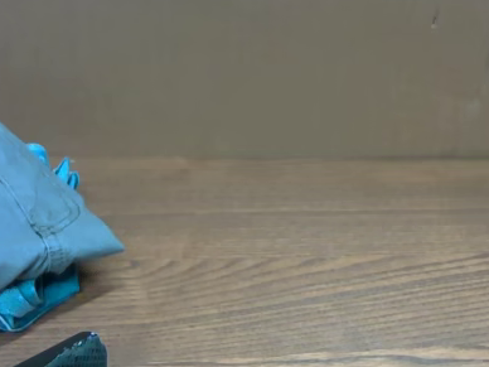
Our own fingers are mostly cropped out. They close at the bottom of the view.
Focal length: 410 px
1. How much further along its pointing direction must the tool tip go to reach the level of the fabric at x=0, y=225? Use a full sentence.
The approach depth from the fingertips to the fabric at x=0, y=225 is about 18.4 cm.
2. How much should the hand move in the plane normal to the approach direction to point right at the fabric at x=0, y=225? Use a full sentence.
To line the gripper up with the fabric at x=0, y=225 in its own frame, it should move 21.5 cm left and 6.3 cm down.
